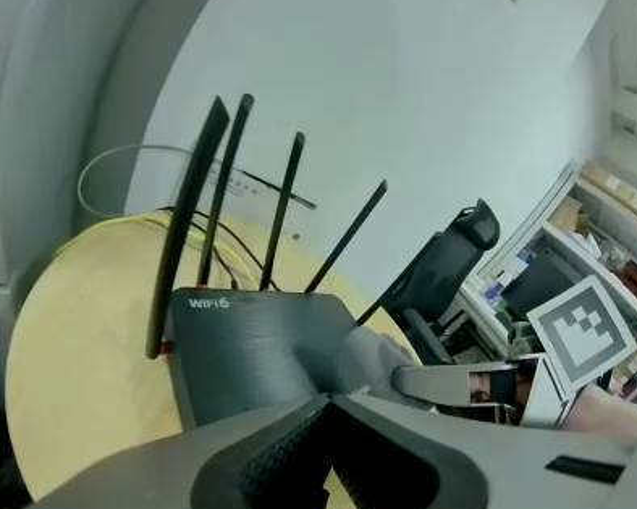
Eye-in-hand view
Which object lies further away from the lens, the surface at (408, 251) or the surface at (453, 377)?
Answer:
The surface at (408, 251).
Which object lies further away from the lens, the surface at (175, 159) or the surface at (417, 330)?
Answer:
The surface at (417, 330).
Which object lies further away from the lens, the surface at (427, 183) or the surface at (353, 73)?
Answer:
The surface at (427, 183).
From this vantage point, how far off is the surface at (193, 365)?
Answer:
6.7in.
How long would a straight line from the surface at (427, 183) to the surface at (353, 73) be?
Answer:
15.3in.
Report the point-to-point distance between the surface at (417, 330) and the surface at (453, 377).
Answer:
26.6in.
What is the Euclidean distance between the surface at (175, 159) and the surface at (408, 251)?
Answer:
29.4in.
